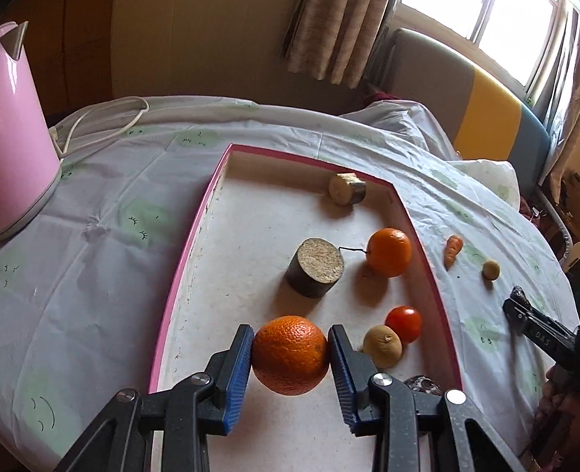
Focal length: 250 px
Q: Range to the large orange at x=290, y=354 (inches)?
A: roughly 3.8 in
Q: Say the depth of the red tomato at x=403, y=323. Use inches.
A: roughly 6.0 in
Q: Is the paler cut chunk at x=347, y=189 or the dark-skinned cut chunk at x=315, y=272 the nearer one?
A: the dark-skinned cut chunk
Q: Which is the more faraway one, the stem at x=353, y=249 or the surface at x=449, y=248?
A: the surface at x=449, y=248
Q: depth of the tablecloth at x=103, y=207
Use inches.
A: roughly 7.6 in
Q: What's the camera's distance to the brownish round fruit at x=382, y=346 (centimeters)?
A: roughly 13.8 cm
